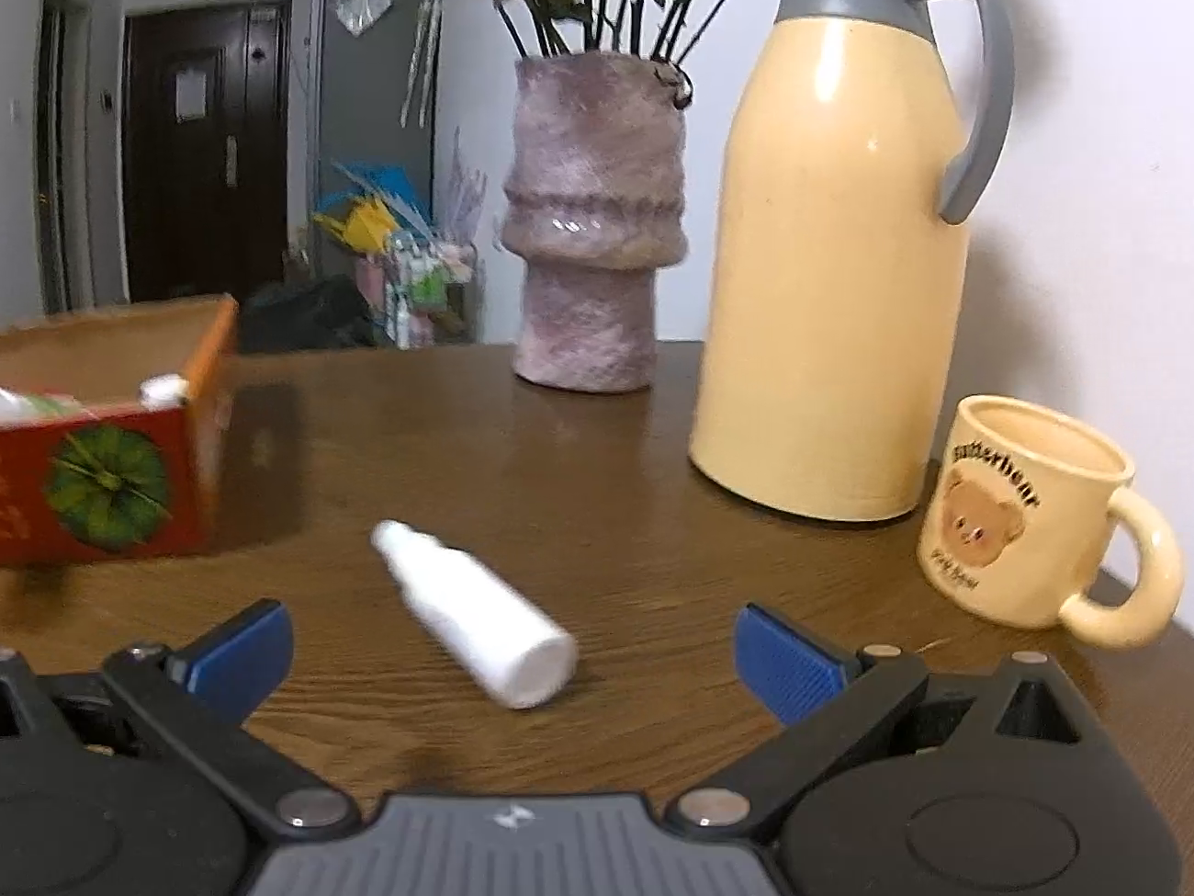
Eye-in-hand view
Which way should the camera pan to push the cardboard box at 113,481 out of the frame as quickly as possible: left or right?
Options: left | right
right
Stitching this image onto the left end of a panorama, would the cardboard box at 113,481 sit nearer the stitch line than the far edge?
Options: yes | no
no
